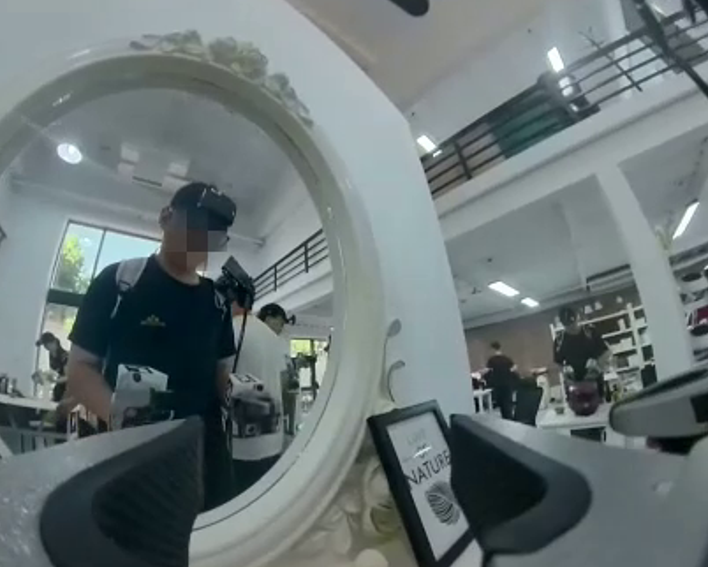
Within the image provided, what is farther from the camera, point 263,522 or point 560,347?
point 560,347

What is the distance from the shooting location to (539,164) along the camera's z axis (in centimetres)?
208.4

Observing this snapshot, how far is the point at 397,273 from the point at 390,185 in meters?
0.24

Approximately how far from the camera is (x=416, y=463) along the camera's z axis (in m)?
0.28

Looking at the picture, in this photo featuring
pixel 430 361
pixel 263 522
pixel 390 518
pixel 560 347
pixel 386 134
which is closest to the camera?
pixel 263 522

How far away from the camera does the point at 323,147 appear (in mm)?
410

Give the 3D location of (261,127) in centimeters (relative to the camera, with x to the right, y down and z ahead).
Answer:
(-15.2, -26.2, 39.4)

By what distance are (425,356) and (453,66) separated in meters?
4.70

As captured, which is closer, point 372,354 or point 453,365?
point 372,354

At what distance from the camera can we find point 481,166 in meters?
2.76

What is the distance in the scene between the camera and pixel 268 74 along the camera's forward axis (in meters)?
0.36

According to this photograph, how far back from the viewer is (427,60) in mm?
3317

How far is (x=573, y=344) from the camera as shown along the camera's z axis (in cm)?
216.6

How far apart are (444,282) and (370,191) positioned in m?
0.32

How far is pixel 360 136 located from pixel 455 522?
75.0 centimetres

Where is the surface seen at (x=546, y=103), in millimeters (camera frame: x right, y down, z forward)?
(2138, -1999, 2265)

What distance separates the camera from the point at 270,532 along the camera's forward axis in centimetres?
18.0

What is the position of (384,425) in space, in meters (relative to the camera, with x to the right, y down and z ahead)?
(0.038, 0.170, 0.293)

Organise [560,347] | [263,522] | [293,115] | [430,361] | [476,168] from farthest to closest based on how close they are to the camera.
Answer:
[476,168] → [560,347] → [430,361] → [293,115] → [263,522]

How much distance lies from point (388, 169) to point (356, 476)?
0.65 metres

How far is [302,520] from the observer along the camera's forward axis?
20.4 cm

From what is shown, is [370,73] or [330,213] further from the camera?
[370,73]

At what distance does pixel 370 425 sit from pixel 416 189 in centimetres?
67.2
